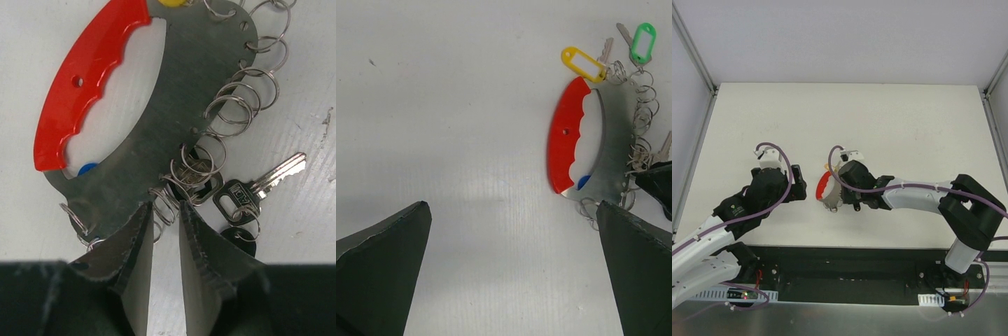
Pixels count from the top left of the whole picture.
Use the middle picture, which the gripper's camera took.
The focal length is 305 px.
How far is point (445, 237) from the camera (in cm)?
26.3
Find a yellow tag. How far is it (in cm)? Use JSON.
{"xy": [584, 63], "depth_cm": 30.5}
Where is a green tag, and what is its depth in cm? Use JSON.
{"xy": [642, 42], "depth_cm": 32.4}
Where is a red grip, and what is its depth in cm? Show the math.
Location: (565, 140)
Edges: (555, 190), (576, 78)
Apparent span = sqrt((576 - 555)^2 + (190 - 78)^2) = 114 px
Physical span: about 11.4 cm
Distance from the camera = focal length * physical span / apparent span = 305 * 11.4 / 114 = 30.5 cm
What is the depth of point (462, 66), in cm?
27.9
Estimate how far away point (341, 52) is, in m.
0.256
